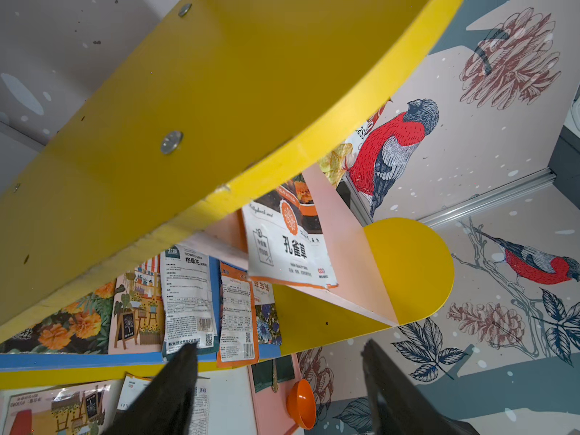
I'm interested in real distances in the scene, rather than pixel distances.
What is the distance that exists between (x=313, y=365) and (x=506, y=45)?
97.9 centimetres

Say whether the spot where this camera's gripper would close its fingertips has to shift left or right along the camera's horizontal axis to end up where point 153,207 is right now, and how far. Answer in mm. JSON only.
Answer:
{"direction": "left", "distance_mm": 48}

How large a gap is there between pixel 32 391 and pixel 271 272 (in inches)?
16.18

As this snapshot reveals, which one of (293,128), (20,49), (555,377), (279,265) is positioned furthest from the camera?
(555,377)

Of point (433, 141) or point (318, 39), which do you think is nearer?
point (318, 39)

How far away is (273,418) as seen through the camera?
0.67 meters

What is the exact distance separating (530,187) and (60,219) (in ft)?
3.58

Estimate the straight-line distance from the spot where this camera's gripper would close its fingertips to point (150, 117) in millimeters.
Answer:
127

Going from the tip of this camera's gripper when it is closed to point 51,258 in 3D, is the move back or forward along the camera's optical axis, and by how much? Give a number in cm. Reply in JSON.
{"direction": "forward", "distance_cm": 2.9}

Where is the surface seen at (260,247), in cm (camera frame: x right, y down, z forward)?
(-1.5, 1.4, 11.9)

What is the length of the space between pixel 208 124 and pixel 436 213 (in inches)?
37.75

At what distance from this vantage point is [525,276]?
0.72 metres

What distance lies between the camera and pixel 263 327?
0.53 meters

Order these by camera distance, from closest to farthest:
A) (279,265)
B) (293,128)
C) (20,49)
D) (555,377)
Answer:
(293,128)
(279,265)
(20,49)
(555,377)

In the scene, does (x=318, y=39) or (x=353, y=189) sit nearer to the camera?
(x=318, y=39)

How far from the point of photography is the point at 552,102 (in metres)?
0.59

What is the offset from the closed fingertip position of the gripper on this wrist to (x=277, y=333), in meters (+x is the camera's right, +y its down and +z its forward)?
(-0.027, 0.202, 0.475)

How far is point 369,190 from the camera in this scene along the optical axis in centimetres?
74.8

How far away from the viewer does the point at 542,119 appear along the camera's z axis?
0.62 m

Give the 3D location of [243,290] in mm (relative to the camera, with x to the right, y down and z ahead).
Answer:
(-100, 144, 517)

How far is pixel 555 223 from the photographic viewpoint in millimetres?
731

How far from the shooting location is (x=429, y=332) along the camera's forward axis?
778 millimetres

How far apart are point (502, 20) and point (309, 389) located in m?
0.94

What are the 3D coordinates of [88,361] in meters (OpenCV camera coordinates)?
(-0.211, 0.142, 0.250)

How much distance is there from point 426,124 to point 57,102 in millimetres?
741

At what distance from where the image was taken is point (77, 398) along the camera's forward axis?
335 millimetres

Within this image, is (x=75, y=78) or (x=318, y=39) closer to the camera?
(x=318, y=39)
